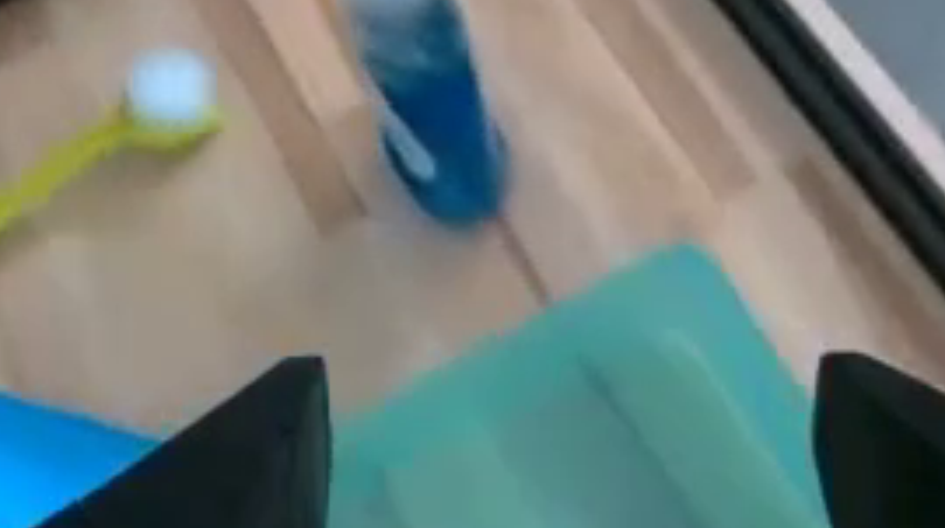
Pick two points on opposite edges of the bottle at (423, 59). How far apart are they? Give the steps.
Real size ≈ 3.6 cm
Opposite edges: (371, 78), (466, 45)
Size in the image = √((466 − 371)² + (78 − 45)²) = 101 px
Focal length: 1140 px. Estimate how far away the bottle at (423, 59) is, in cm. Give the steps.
Depth = focal length × real size / size in the image = 1140 × 3.6 / 101 = 40.6 cm
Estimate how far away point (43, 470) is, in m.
0.46
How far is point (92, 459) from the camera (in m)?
0.45
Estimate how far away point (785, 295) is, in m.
0.46
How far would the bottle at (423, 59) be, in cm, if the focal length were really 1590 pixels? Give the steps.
Depth = focal length × real size / size in the image = 1590 × 3.6 / 101 = 56.7 cm
